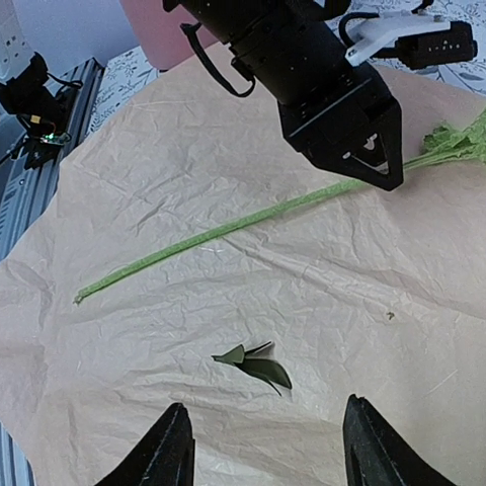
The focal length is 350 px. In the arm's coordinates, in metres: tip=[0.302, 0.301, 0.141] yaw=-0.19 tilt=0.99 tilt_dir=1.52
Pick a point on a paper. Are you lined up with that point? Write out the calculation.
Paper: pixel (427, 299)
Going straight down, the gripper lands at: (311, 420)
Offset right in the image ≈ 0.087 m
Offset up in the image ≈ 0.073 m
Image right, in the arm's axes = (cos(yaw), sin(yaw)) = (cos(-0.19), sin(-0.19)) = (0.982, -0.189)
Image up, in the arm's axes = (-sin(yaw), cos(yaw)) = (0.189, 0.982)
Move = offset right × image right + offset up × image up = 0.087 × (0.982, -0.189) + 0.073 × (0.189, 0.982) = (0.099, 0.055) m
New position = tip + move = (0.302, 0.301) + (0.099, 0.055) = (0.401, 0.356) m
Length of the move = √(0.099² + 0.055²) = 0.113 m
Lined up (within 0.02 m)? 0.113 ≥ 0.02, so no
